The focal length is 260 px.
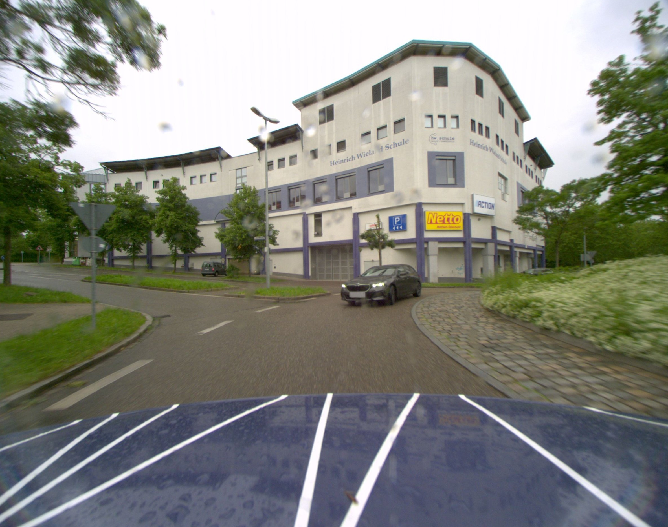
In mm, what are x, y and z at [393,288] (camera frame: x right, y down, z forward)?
(2173, 923, 9369)

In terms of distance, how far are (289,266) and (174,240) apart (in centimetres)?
1472

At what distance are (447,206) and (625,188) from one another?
1710 centimetres

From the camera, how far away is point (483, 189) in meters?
26.6

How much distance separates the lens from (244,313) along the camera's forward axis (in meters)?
9.34

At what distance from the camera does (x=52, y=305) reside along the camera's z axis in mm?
10686

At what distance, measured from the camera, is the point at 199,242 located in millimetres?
34566

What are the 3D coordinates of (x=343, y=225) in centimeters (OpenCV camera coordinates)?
(110, -450, 3033)

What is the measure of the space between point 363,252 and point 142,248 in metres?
32.4

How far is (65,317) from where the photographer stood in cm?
862

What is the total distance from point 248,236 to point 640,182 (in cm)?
2623

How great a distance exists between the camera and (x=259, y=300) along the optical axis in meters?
12.7

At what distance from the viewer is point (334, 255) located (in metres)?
33.2

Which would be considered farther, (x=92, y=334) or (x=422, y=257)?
(x=422, y=257)

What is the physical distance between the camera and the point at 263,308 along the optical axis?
10.3m

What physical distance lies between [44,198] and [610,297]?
2535 centimetres

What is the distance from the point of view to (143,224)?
3461 centimetres

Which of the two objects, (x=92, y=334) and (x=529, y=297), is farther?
(x=92, y=334)

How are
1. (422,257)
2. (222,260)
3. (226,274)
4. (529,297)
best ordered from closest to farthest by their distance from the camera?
1. (529,297)
2. (422,257)
3. (226,274)
4. (222,260)

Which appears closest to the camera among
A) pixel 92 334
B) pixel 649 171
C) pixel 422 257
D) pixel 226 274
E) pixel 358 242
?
pixel 92 334

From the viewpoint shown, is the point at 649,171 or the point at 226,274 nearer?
the point at 649,171

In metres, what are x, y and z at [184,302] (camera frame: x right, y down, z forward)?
(-7.24, 1.89, 12.34)

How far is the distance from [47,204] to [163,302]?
36.2 feet
